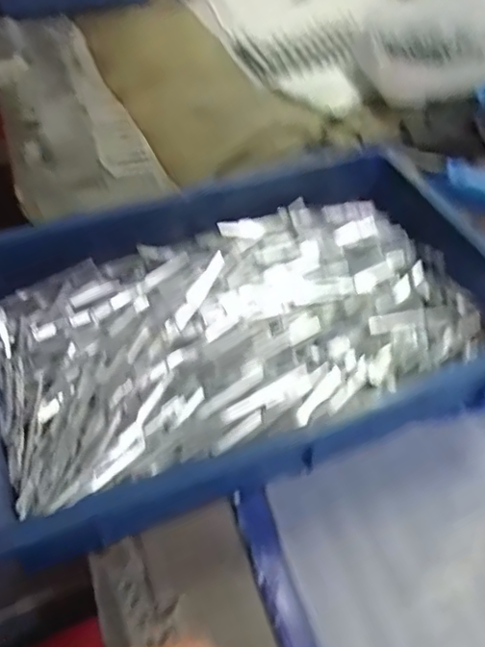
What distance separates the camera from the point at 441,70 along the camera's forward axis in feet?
2.495

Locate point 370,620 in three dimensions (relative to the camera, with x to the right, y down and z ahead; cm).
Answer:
(8.1, 18.8, 38.7)

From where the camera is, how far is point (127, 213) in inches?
22.02

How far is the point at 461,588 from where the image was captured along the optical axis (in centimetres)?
39.9

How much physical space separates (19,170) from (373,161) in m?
0.418

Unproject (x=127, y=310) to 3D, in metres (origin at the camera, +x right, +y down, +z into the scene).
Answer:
(-0.099, -0.012, 0.530)

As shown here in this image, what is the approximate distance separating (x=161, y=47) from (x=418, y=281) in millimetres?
662

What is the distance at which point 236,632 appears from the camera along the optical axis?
1.253ft

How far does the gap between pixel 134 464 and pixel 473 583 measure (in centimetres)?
24.2

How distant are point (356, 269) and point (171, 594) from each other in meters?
0.310

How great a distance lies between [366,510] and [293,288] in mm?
194

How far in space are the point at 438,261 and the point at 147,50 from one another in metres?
0.673

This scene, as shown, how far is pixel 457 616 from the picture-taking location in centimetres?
38.7

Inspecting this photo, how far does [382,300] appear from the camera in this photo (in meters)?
0.539

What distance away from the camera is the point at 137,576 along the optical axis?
41.1 cm

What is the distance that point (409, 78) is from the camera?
2.470ft

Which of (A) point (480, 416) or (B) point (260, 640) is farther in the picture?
(A) point (480, 416)

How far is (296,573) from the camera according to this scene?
1.328 feet

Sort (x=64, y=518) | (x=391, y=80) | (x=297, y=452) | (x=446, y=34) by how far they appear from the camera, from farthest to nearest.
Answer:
(x=446, y=34)
(x=391, y=80)
(x=297, y=452)
(x=64, y=518)

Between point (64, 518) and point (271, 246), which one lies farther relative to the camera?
point (271, 246)

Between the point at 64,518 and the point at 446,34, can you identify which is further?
the point at 446,34

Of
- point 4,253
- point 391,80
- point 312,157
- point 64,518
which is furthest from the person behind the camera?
point 391,80

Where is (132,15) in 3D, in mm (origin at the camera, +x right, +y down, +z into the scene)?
(-196, -550, 1091)
